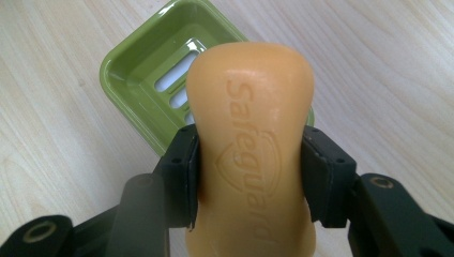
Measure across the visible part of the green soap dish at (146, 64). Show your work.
Real size ≈ 9.2 cm
Edge pixels: (124, 115), (223, 16)
Apparent size = √((223 − 124)² + (115 − 16)²) = 140 px
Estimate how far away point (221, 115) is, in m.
0.08
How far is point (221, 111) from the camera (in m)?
0.08
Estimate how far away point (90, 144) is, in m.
0.18
